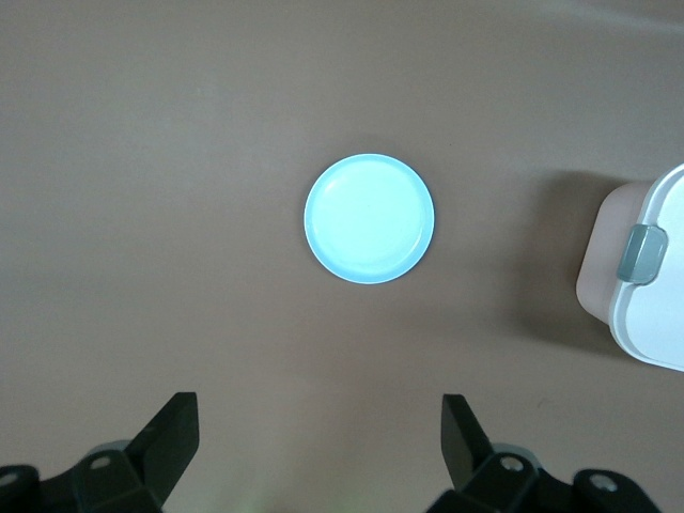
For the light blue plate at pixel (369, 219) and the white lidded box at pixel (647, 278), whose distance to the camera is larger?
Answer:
Looks like the light blue plate.
